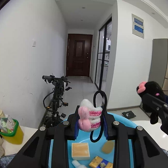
[request] For the log: distance between the blue basin at 127,121 and the point at 91,76 in centimetres? Roughly is fine.
[reply] 349 cm
[request] Which one is closer to the lens, the tan square box at 80,149 or the black bicycle at 56,102, in this image?
[reply] the tan square box
[request] So how far is the tan square box at 80,149 from the point at 72,148 in centimetres? Roughly is fine.
[reply] 3 cm
[request] Is the blue basin at 127,121 at less than 13 cm from the camera? (Y/N)
[reply] N
[request] Is the point at 84,149 at less than 9 cm from the camera? (Y/N)
[reply] N
[request] Can you estimate how far the point at 84,149 is from the black bicycle at 56,102 in centimetres? Roughly is fine.
[reply] 76 cm
[request] depth check: the point at 72,148 beyond the point at 123,44? (Y/N)
[reply] N
